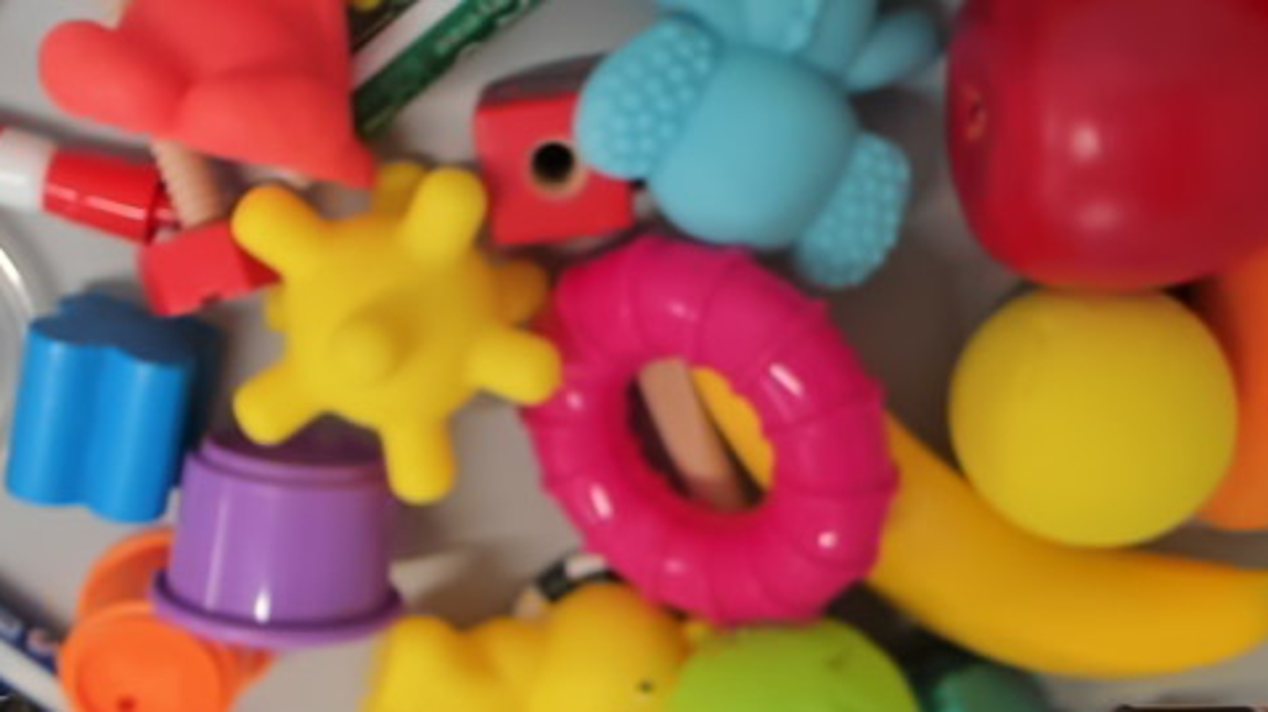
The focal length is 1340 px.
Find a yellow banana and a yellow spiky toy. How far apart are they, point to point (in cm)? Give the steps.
Yellow banana: pixel (1036, 604), depth ≈ 32.4 cm
Yellow spiky toy: pixel (393, 313), depth ≈ 27.9 cm
Offset in the image plane ≈ 16.2 cm
Depth offset = 32.4 - 27.9 = 4.5 cm
Total distance = √(offset in the image plane² + depth offset²) = √(16.2² + 4.5²) = 16.8 cm
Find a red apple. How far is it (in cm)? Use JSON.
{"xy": [1152, 83], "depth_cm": 25.2}
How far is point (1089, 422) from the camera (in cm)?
28.8
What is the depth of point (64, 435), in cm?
30.2
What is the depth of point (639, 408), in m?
0.337
